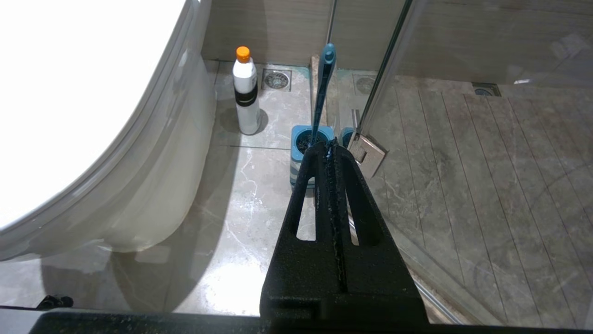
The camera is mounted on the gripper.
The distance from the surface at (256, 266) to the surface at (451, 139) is 20 in.
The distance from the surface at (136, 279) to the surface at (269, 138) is 20 in.
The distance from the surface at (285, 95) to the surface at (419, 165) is 25 in.
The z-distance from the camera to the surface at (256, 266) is 28 in.
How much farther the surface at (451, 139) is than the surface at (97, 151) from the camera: 2 in.
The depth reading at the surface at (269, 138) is 36 in.
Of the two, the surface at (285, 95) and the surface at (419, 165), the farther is the surface at (285, 95).
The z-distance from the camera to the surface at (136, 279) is 27 in.
